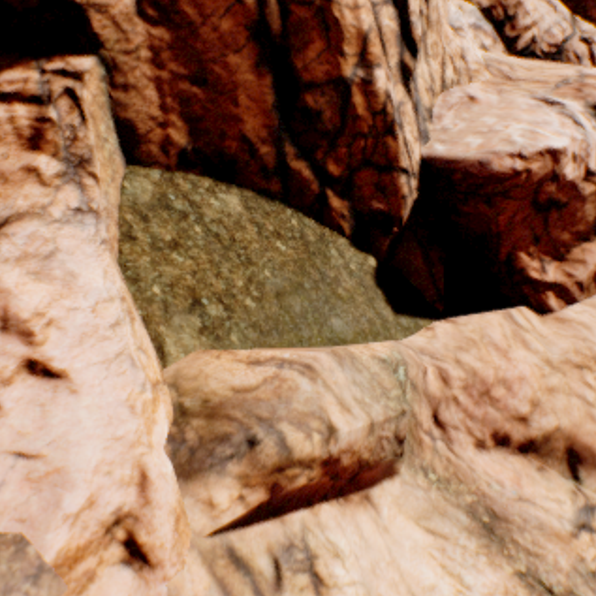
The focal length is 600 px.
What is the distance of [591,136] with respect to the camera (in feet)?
66.4

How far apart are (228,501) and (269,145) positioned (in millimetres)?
9869

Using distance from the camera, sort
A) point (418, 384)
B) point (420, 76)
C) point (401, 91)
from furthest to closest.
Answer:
point (420, 76)
point (401, 91)
point (418, 384)

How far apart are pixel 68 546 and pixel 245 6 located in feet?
43.8

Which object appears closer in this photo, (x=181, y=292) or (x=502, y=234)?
(x=181, y=292)

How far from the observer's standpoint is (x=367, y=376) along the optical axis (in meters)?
14.1

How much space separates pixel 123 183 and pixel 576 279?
1469cm

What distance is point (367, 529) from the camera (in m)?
12.8

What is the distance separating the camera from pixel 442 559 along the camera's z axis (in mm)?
12958

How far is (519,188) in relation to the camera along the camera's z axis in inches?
714

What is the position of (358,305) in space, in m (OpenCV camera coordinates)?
(1.73, 0.16, 17.05)

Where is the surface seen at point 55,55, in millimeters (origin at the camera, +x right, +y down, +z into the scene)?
(-5919, -5967, 14376)

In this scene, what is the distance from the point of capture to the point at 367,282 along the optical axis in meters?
17.7

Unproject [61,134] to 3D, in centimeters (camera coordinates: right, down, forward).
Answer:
(-529, -370, 1332)

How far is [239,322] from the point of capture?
14.9 metres

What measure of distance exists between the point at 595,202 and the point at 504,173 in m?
4.44

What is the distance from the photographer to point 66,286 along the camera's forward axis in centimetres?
1227

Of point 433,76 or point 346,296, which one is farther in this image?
point 433,76

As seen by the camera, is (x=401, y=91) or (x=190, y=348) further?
(x=401, y=91)

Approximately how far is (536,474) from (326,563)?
7.10 m

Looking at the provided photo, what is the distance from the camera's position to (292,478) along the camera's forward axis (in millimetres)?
11374

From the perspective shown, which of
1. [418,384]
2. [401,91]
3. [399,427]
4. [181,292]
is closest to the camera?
[399,427]

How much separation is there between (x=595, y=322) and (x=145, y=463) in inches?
602
